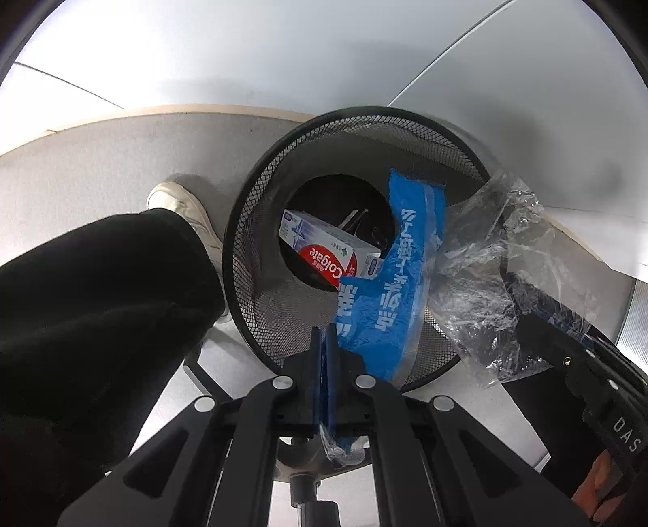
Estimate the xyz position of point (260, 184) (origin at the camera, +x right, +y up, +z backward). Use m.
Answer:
(-0.050, 0.067, -0.185)

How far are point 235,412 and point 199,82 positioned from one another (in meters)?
0.326

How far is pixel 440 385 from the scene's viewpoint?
530 mm

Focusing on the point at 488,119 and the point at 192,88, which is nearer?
the point at 488,119

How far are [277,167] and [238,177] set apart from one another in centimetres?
26.2

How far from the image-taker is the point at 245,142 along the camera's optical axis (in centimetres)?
38.8

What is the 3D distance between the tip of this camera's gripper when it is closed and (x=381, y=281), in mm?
49

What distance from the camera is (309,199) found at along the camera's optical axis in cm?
43.2

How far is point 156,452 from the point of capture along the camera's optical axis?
0.139 ft

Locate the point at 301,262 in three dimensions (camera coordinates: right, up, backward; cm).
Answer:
(-4.3, 1.2, -46.9)

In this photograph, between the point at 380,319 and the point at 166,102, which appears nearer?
the point at 380,319

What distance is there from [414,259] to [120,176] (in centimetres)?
56.5

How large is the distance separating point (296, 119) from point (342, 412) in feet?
1.278

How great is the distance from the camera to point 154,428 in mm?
521

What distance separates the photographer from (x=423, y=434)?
63 mm

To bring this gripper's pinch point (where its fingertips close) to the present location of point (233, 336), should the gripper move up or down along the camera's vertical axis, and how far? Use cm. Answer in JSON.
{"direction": "down", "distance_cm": 10.5}

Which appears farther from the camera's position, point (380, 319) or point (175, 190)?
point (175, 190)

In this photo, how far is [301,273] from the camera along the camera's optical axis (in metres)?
0.475

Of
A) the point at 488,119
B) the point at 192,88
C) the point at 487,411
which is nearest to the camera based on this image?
the point at 488,119

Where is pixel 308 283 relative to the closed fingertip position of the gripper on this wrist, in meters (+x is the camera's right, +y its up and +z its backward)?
(-0.029, 0.007, -0.350)

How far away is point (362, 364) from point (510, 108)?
23.0cm

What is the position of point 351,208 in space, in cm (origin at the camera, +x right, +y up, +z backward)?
(4.9, 11.1, -44.2)

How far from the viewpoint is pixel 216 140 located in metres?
0.380

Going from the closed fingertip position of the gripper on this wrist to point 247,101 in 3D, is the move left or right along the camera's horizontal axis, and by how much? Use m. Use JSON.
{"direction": "left", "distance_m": 0.105}

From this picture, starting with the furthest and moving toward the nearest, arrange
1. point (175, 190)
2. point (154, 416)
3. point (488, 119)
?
point (154, 416) → point (175, 190) → point (488, 119)

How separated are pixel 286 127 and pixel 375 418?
0.442 m

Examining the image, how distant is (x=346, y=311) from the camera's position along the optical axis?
0.476 ft
